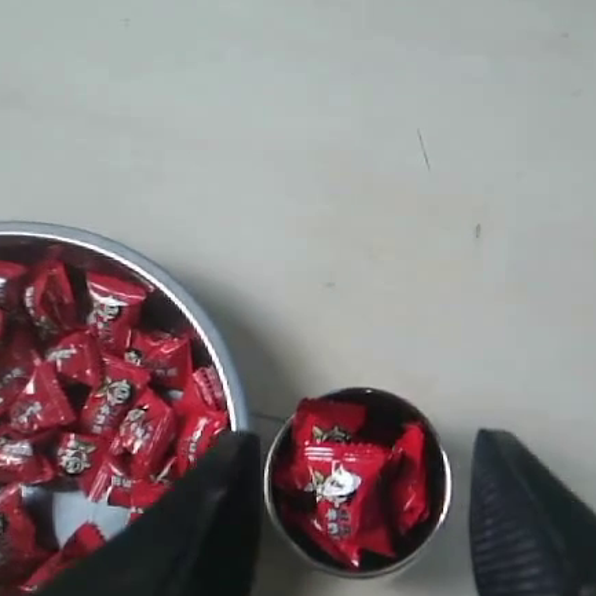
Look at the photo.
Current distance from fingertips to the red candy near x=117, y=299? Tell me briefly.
approx 23.3 centimeters
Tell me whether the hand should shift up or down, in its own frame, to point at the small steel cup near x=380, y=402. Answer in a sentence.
The gripper should go down.
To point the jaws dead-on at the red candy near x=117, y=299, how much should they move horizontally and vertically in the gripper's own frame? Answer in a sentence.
Go 11.6 centimeters left and 4.0 centimeters down.
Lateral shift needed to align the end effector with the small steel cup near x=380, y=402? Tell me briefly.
From here, 0.5 centimeters right.
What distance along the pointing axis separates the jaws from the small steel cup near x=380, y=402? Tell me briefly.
Roughly 12.1 centimeters.
